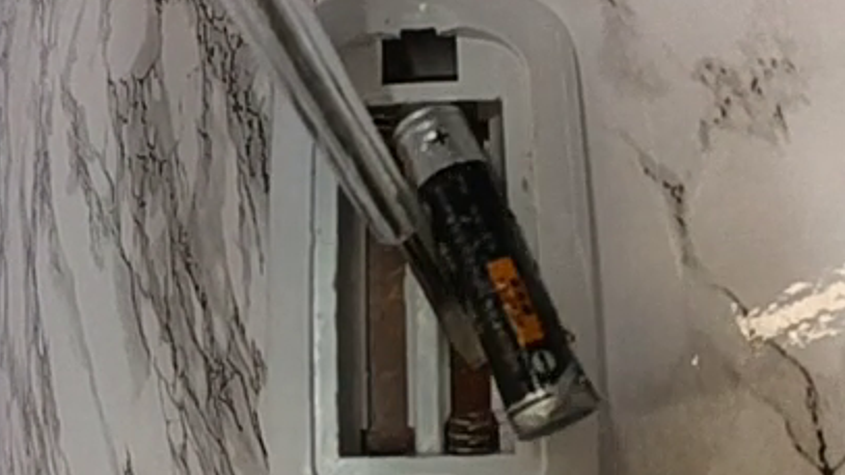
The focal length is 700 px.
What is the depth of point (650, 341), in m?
0.096
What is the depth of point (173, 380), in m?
0.206
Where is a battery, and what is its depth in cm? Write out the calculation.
Position in the image: (544, 384)
Opposite edges: (416, 108), (562, 427)
Size in the image = sqrt((562 - 416)^2 + (427 - 108)^2) = 351 px
Real size ≈ 4.4 cm
Depth = focal length * real size / size in the image = 700 * 4.4 / 351 = 8.8 cm
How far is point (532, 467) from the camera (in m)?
0.082
